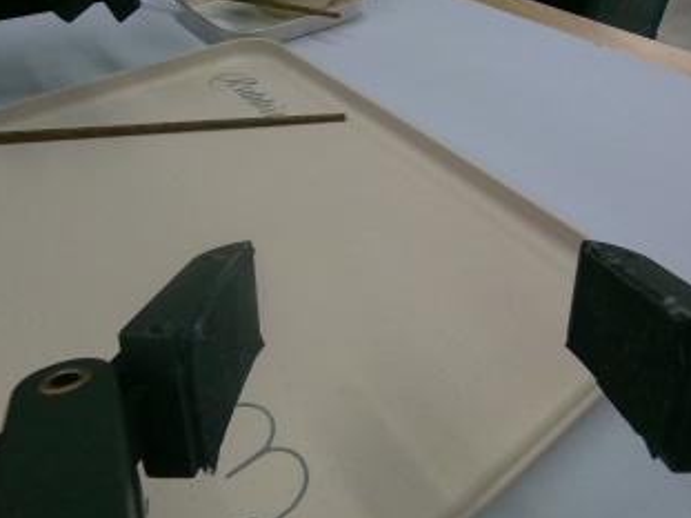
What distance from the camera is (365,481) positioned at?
0.161 meters

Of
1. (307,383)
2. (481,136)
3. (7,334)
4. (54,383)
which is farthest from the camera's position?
(481,136)

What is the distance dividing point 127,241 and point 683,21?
9.738 feet

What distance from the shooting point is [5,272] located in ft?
0.822

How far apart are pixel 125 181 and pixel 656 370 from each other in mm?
293

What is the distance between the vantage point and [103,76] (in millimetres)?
369

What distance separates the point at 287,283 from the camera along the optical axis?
0.749 ft

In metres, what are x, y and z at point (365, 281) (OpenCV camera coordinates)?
(0.010, 0.010, 0.225)

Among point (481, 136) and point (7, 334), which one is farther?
point (481, 136)

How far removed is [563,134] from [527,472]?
0.227 metres

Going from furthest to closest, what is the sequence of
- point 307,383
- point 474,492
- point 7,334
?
point 7,334 > point 307,383 > point 474,492

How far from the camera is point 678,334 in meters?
0.068

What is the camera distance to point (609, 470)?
158 mm

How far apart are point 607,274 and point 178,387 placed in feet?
0.244

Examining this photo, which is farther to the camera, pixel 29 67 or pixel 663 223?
pixel 29 67

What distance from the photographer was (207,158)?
0.307m

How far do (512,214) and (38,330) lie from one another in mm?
228

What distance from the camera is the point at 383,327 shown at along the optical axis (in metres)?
0.205

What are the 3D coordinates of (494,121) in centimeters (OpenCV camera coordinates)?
(10.2, -9.4, 32.2)

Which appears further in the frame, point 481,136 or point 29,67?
point 29,67

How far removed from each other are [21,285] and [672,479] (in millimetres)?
285

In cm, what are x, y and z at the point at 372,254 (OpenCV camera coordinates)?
(1.4, -0.2, 23.7)

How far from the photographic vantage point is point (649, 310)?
7.4 centimetres
